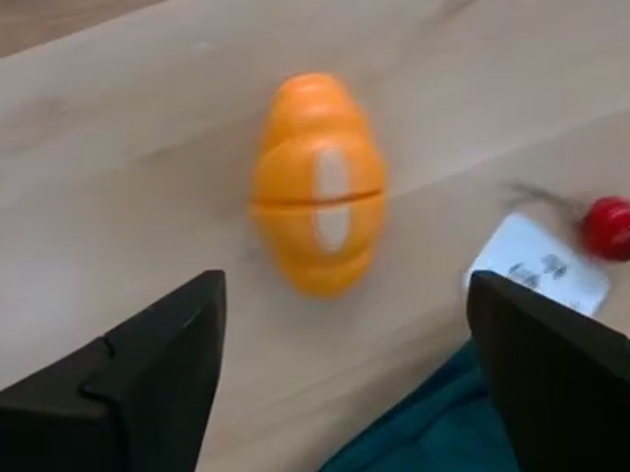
Operator: Select right or left: where is the dark green cloth at (433, 448) relative to the gripper jaws in the photo?
A) left B) right
Robot: B
Operator: Could you check if the small white card is to the left or right of the orange toy fruit at (318, 204) in this image?
A) right B) left
Robot: A
Operator: The dark green cloth at (433, 448) stays where it is. Does the orange toy fruit at (318, 204) need to move up or down in the image to get there?
A) up B) down
Robot: B
Operator: To reach the dark green cloth at (433, 448) in this image, which way should the small white card go vertically?
A) up B) down
Robot: B
